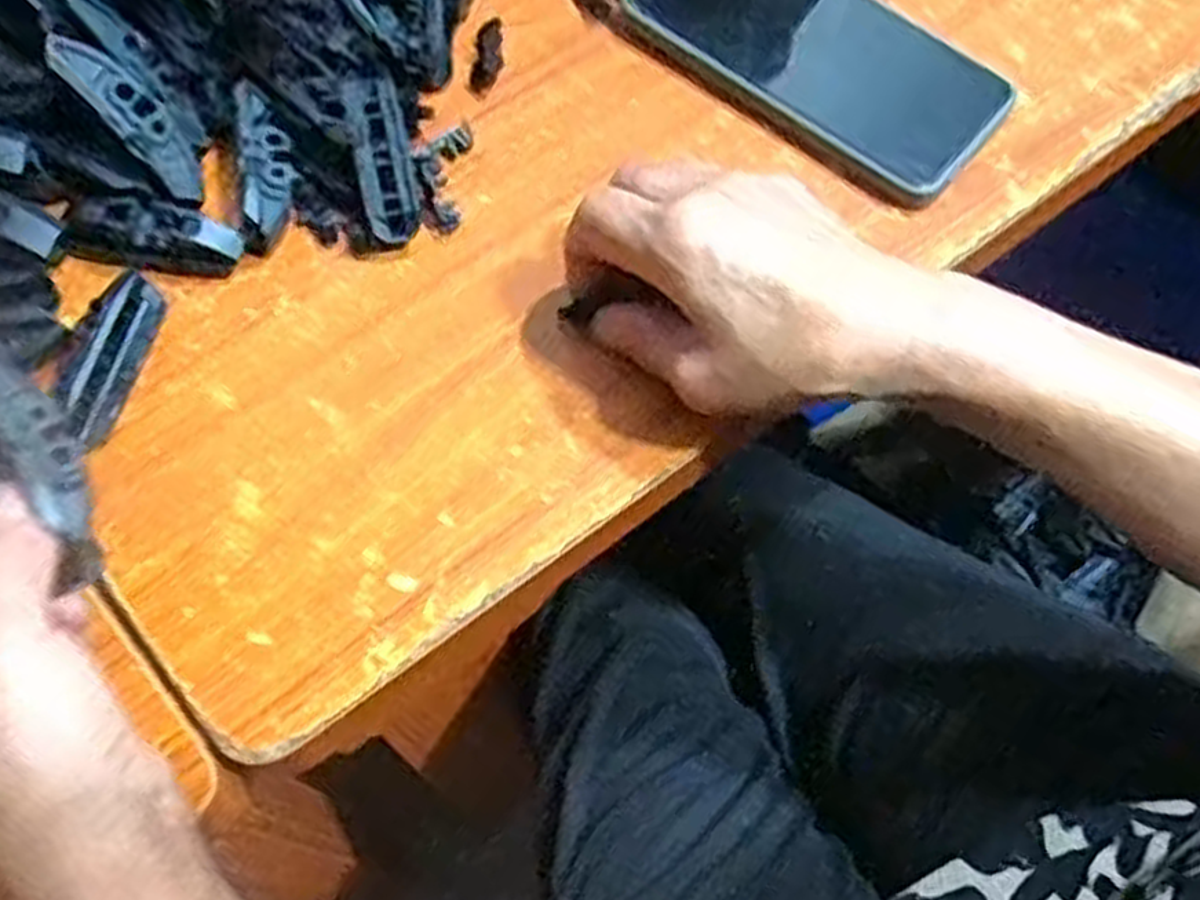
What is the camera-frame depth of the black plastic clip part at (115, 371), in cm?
39.4
